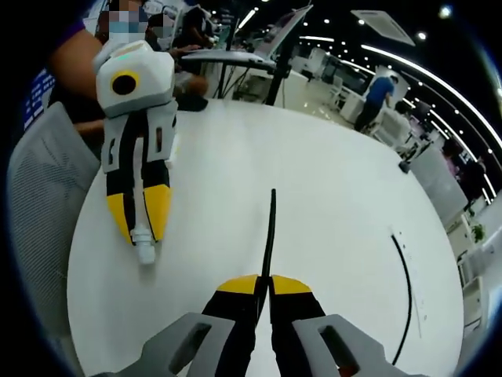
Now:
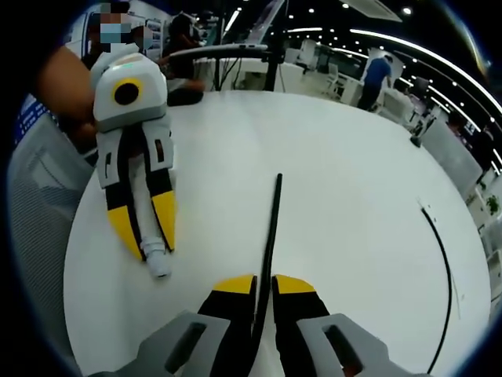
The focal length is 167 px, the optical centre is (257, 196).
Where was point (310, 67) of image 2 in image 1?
[315, 75]
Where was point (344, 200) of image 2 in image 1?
[320, 222]
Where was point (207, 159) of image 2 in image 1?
[207, 171]
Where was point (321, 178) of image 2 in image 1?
[303, 201]
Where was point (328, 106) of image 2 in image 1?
[324, 126]
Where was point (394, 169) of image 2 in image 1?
[374, 195]
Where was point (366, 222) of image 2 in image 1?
[336, 243]
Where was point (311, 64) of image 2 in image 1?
[316, 73]
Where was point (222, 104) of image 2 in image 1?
[224, 113]
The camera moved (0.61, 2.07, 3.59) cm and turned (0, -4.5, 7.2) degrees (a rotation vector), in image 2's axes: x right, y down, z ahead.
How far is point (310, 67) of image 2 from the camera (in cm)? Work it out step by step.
Match in image 1: (315, 75)
Lens distortion: too large to triangulate
Depth ≈ 401.5 cm
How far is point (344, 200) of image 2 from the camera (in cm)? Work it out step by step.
Match in image 1: (320, 222)
Lens distortion: too large to triangulate
Depth ≈ 18.7 cm
